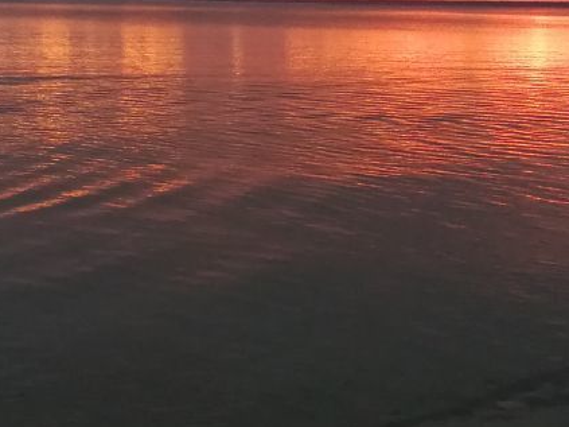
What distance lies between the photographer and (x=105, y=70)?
45544mm

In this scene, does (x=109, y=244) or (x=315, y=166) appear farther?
(x=315, y=166)

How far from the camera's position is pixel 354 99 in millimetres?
35281

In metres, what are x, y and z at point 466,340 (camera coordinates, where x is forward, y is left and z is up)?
(10.14, -1.88, -1.30)

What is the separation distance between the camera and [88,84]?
38.3 meters

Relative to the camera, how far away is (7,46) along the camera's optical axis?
63.7m

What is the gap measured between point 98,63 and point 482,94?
21443 mm

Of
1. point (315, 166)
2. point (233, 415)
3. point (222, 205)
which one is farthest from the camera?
point (315, 166)

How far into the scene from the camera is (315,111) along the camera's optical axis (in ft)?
102

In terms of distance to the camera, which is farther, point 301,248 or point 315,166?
point 315,166

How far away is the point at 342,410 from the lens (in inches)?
331

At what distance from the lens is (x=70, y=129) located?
25144 mm

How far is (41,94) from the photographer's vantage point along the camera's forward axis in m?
33.7

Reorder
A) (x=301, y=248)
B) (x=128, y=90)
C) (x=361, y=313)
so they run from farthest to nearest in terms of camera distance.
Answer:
(x=128, y=90)
(x=301, y=248)
(x=361, y=313)

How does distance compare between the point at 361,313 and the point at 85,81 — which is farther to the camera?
the point at 85,81

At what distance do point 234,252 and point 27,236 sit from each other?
3.15 meters

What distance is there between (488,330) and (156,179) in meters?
9.68

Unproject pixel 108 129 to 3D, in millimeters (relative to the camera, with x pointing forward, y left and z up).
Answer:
(25369, 4570, 2182)

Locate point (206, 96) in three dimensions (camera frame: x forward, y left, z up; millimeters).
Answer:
(34767, 2773, 4195)

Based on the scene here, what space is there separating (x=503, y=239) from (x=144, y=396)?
7.42 m

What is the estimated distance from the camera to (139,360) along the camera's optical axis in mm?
9449

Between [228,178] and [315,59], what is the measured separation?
38616 millimetres

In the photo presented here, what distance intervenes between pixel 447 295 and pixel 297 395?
11.6 ft
